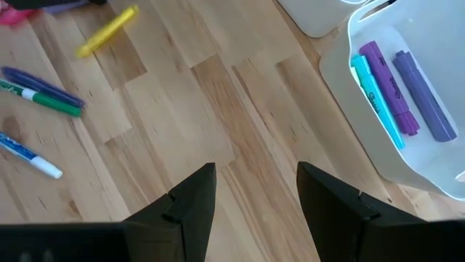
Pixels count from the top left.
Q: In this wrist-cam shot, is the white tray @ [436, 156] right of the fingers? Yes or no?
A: Yes.
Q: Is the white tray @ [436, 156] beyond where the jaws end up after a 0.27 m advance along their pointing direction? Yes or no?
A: No.
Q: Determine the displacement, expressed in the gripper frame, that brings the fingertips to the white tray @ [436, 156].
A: Right by 0.227 m; down by 0.068 m; forward by 0.154 m.
